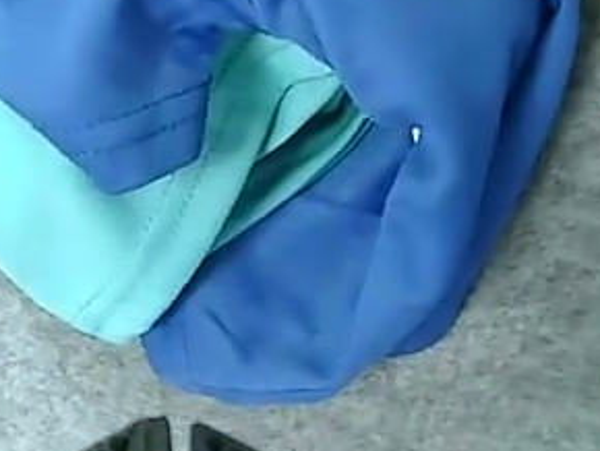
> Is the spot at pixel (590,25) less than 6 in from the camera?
no
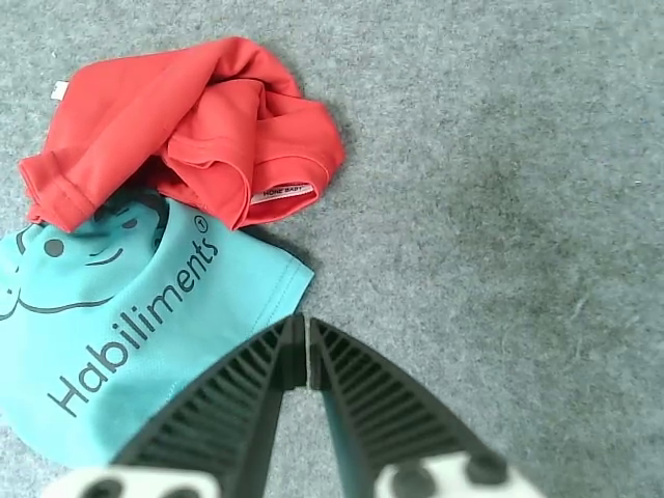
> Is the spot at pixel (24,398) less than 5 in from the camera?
no
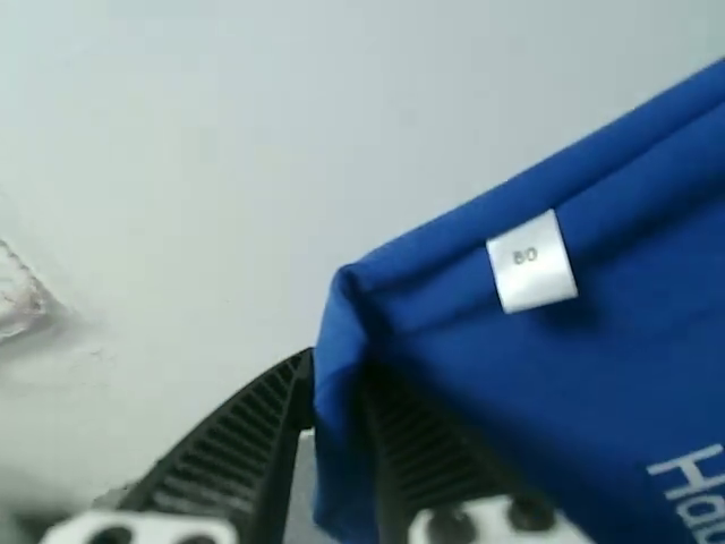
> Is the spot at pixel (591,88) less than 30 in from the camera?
yes
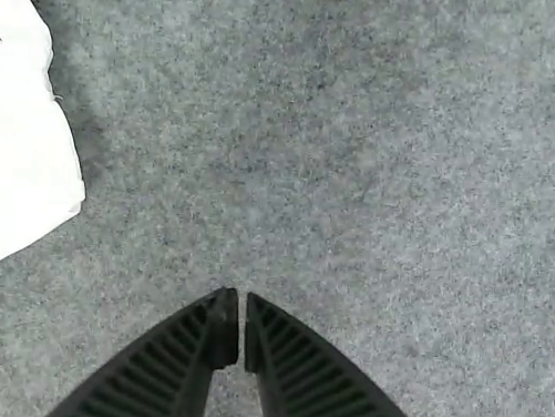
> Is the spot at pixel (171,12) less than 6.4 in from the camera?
no
